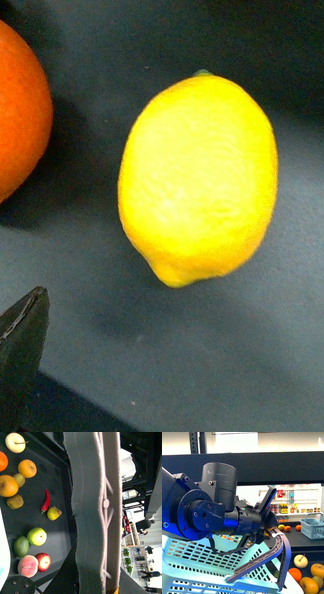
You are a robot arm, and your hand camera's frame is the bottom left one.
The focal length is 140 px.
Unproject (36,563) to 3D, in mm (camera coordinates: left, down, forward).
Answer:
(178, 198, 519)

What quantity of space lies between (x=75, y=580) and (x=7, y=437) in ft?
2.240

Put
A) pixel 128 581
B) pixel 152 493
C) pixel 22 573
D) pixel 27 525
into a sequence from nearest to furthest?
pixel 128 581, pixel 22 573, pixel 27 525, pixel 152 493

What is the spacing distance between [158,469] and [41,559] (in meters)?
0.547

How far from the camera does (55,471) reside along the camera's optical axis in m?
0.918

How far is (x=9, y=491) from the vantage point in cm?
47.6

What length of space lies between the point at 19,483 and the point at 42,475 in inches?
9.94

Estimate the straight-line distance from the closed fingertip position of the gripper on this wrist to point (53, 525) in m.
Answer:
0.704

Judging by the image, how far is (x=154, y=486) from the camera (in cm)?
61.2

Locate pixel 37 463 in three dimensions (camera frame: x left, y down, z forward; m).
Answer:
(0.249, -0.287, 0.762)

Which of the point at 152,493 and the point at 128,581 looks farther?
the point at 152,493

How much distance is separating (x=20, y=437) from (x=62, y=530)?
0.547m

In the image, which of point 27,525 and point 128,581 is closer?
point 128,581

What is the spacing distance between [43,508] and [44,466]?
0.938 ft

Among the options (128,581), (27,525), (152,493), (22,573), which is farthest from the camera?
(152,493)

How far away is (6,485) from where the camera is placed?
463 millimetres

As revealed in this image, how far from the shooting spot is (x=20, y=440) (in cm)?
57.3

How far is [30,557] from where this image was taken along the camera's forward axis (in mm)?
522

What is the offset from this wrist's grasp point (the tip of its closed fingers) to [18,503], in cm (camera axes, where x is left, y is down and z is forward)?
(25.3, -5.8, 42.3)

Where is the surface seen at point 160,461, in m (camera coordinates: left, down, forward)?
(-0.212, -0.137, 0.371)

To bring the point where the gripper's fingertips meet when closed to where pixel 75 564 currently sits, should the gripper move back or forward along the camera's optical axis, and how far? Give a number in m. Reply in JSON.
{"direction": "back", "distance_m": 0.030}

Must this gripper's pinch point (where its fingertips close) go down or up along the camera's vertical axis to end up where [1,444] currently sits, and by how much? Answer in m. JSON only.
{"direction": "up", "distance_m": 0.314}

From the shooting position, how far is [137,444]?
29.84 inches

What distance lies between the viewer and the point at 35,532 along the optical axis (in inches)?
22.29

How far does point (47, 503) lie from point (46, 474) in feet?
0.665

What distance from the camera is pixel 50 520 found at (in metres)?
0.761
